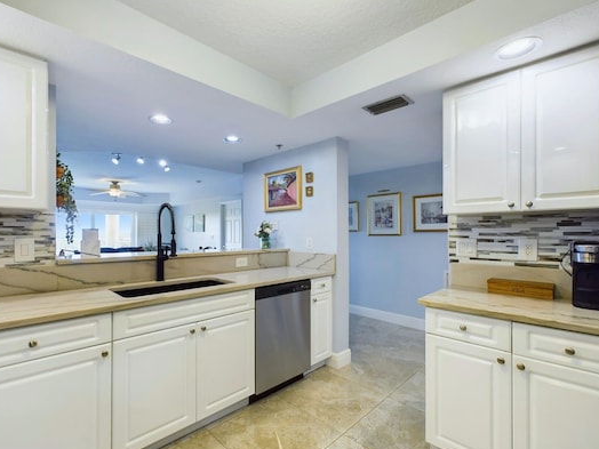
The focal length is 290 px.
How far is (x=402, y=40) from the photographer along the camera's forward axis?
182cm

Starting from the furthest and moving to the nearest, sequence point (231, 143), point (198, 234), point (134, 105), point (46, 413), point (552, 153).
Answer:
point (198, 234), point (231, 143), point (134, 105), point (552, 153), point (46, 413)

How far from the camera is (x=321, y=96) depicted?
2.20m

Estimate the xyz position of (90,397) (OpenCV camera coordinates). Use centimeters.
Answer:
(-102, 84, 131)

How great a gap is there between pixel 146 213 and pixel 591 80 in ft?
30.8

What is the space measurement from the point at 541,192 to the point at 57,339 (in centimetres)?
251

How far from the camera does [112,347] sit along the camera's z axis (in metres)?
1.39

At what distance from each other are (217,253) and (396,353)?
2179 mm

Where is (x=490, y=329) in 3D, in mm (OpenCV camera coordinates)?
(921, 517, 1489)

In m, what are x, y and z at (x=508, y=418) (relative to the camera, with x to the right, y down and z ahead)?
(0.97, 0.92, 1.42)

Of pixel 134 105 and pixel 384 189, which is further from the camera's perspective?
pixel 384 189

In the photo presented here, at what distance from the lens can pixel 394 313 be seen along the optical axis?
4.30m

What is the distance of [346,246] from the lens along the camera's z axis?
9.78 ft

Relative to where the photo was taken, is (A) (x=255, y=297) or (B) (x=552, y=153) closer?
(B) (x=552, y=153)

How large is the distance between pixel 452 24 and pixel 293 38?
0.85m

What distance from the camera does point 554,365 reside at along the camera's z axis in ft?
4.38

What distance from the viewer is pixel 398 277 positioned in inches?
168

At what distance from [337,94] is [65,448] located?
2.51 m

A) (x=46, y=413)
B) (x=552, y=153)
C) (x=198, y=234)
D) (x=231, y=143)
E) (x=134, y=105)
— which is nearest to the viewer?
(x=46, y=413)

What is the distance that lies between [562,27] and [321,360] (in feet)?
8.72

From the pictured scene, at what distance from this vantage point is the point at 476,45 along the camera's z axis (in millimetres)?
1577

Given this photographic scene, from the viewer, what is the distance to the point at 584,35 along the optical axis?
4.96ft

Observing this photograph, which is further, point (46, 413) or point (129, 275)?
point (129, 275)
